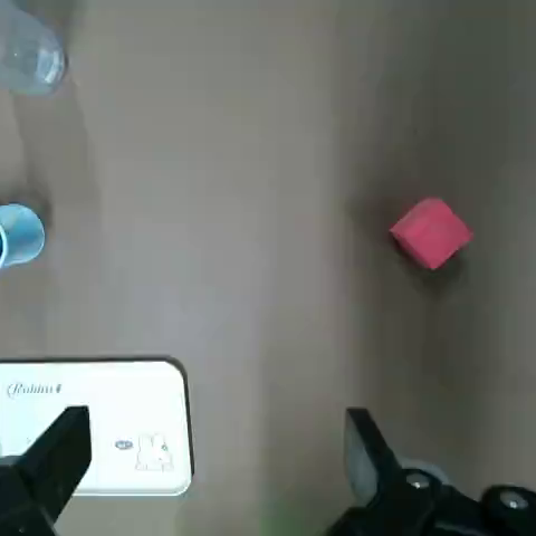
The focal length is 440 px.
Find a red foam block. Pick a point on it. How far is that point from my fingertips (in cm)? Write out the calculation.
Where the fingertips would meet: pixel (220, 414), depth ~ 15.6 cm
Red foam block: pixel (430, 232), depth ~ 51.7 cm
Forward = object depth - fingertip depth = 51.7 - 15.6 = 36.1 cm
Right of the fingertips ~ 23.3 cm
Down from the fingertips ~ -10.0 cm
Total distance = sqrt(forward**2 + right**2 + down**2) = sqrt(36.1**2 + 23.3**2 + (-10.0)**2) = 44.1 cm
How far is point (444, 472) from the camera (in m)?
0.642
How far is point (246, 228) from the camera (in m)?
0.593
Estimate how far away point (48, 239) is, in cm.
61.2
